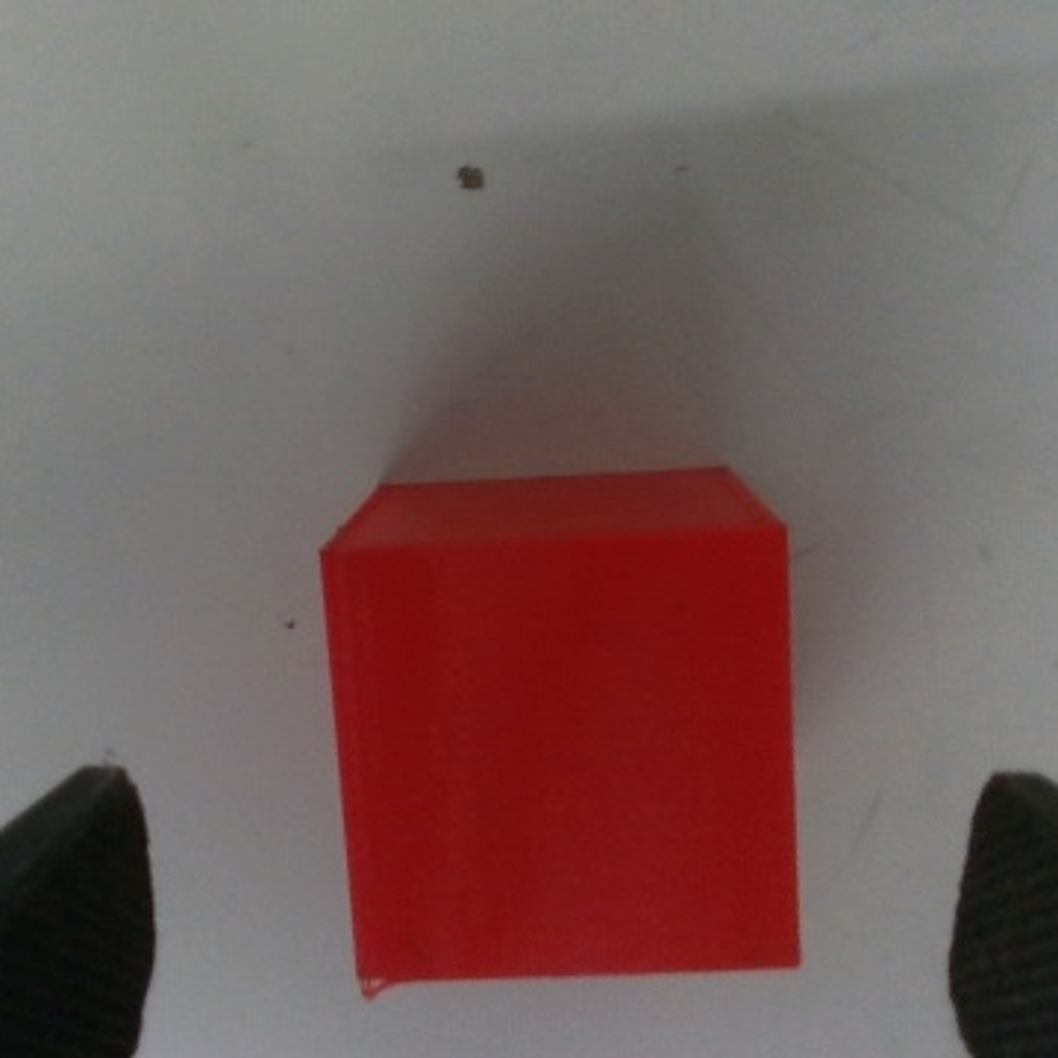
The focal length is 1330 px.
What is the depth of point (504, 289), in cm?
18.2
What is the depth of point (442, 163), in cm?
17.9
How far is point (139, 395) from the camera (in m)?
0.185
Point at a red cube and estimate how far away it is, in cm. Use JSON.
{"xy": [556, 606], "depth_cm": 13.7}
